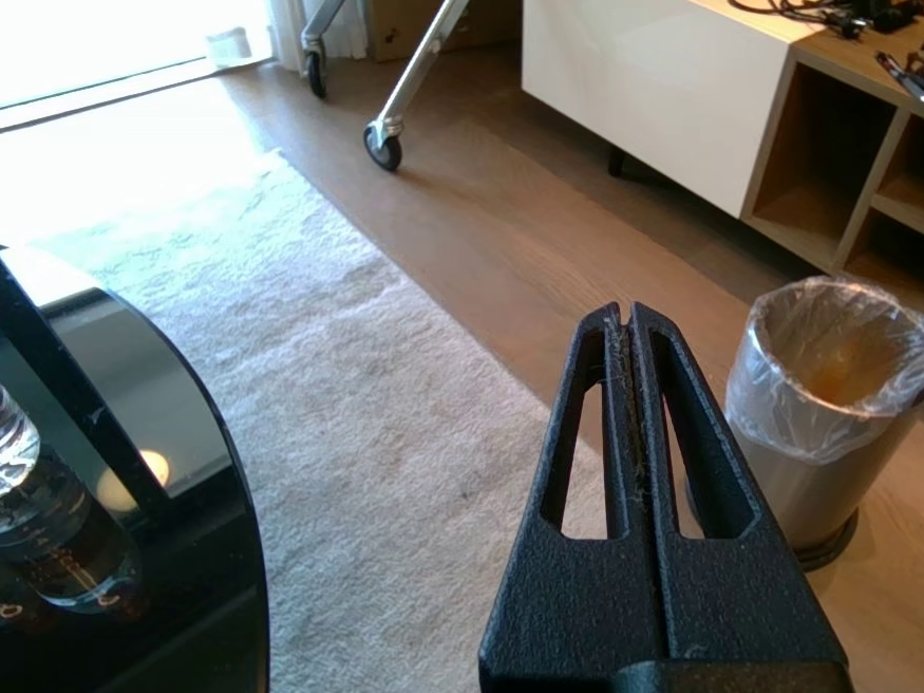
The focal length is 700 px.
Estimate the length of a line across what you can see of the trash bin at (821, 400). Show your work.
Real span ≈ 18.8 cm
Edges: (741, 341), (891, 451)
Apparent span = √((891 − 741)² + (451 − 341)²) = 186 px
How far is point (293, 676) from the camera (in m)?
0.765
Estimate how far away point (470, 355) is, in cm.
110.6
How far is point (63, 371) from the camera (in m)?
0.458
